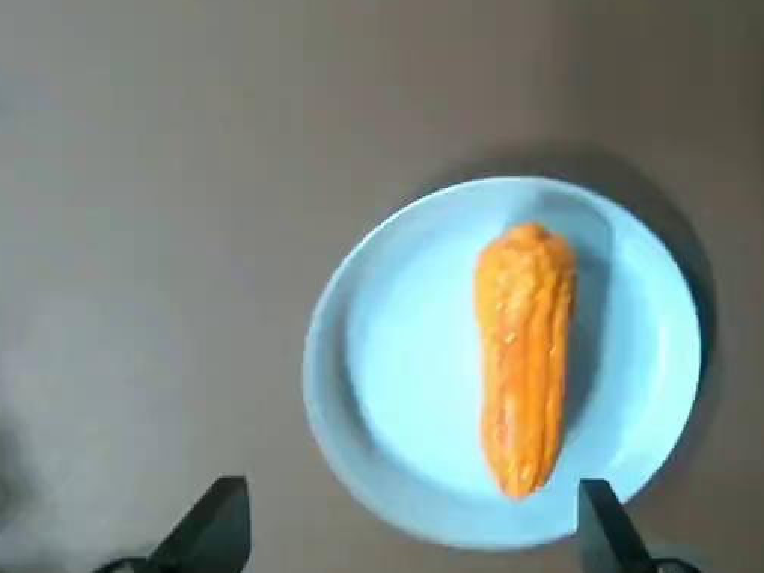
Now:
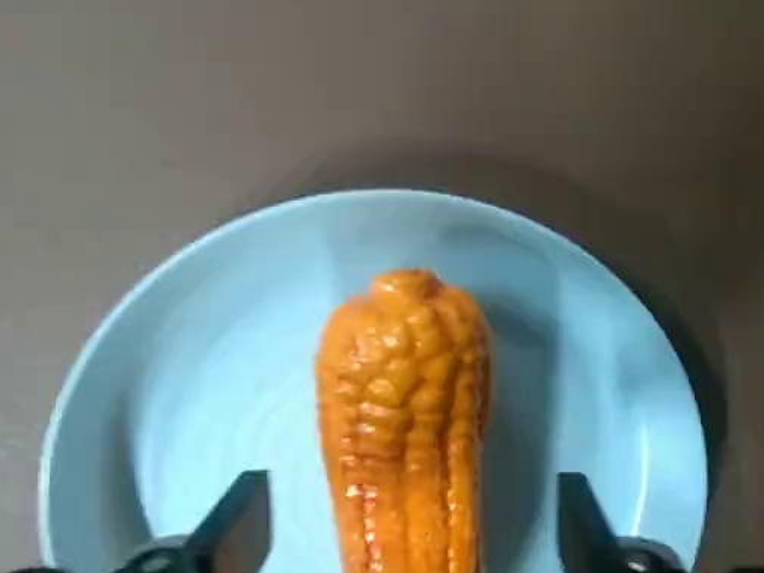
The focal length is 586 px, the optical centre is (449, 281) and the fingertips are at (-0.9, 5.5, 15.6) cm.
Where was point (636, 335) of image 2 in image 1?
[659, 265]
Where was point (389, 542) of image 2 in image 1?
[516, 378]
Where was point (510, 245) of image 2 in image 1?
[584, 209]
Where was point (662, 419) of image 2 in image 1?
[674, 318]
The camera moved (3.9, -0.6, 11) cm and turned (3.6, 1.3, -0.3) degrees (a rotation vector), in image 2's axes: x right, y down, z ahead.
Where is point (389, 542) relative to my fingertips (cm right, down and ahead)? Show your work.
In image 1: (516, 378)
Lens distortion: small
Corrected for the turn = (516, 378) rotated by (-3.6, -1.3, 0.3) degrees = (503, 416)
Shift in y = 416 - 542 = -126 px
Pixels from centre = 416 - 281 = 135 px
Depth = (focal length * move down - pixels from centre * move ahead) / shift = (586 * (-0.6) - 135 * 11) / (-126) = (-351.6 - 1485) / (-126) = -1836.6 / (-126) = 14.6 cm
Right of the camera = (x - centre x) * depth / focal length = (389 - 449) * 14.6 / 586 = -1.5 cm
Down from the camera = (y - centre y) * depth / focal length = (542 - 281) * 14.6 / 586 = 6.5 cm
Offset = (right, down, depth) - fingertips = (-1.5, 6.5, 14.6) - (-0.9, 5.5, 15.6) = (-0.6, 1.0, -1.0) cm
Between the fingers? yes
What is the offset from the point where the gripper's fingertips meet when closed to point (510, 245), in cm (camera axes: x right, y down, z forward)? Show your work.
In image 1: (584, 209)
Lens distortion: small
Corrected for the turn = (584, 209) rotated by (-3.6, -1.3, 0.3) degrees = (570, 247)
Shift in x = 570 - 510 = 60 px
Pixels from centre = 570 - 449 = 121 px
Depth = (focal length * move right - pixels from centre * move ahead) / shift = (586 * 3.9 - 121 * 11) / 60 = (2285.4 - 1331) / 60 = 954.4 / 60 = 15.9 cm
Right of the camera = (x - centre x) * depth / focal length = (510 - 449) * 15.9 / 586 = 1.7 cm
Down from the camera = (y - centre y) * depth / focal length = (245 - 281) * 15.9 / 586 = -1.0 cm
Offset = (right, down, depth) - fingertips = (1.7, -1.0, 15.9) - (-0.9, 5.5, 15.6) = (2.6, -6.5, 0.3) cm
Between the fingers? no
